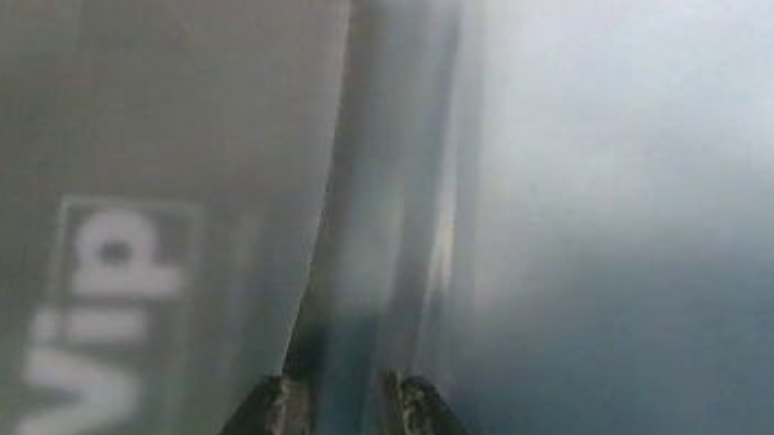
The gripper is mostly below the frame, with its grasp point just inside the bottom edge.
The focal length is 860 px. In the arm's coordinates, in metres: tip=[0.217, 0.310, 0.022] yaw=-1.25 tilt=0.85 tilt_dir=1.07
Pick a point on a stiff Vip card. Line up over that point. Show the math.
Stiff Vip card: at (95, 256)
Going straight down, the gripper lands at: (346, 429)
Error right in the image ~ -0.013 m
Error up in the image ~ 0.019 m
Image right, in the arm's axes = (cos(yaw), sin(yaw)) = (cos(-1.25), sin(-1.25)) = (0.315, -0.949)
Image up, in the arm's axes = (-sin(yaw), cos(yaw)) = (0.949, 0.315)
Move = error right * image right + error up * image up = -0.013 * (0.315, -0.949) + 0.019 * (0.949, 0.315) = (0.014, 0.018) m
New position = tip + move = (0.217, 0.310) + (0.014, 0.018) = (0.231, 0.328) m
Distance to move = sqrt(0.014**2 + 0.018**2) = 0.023 m
Lined up before the move (within 0.02 m)? 0.023 >= 0.02, so no
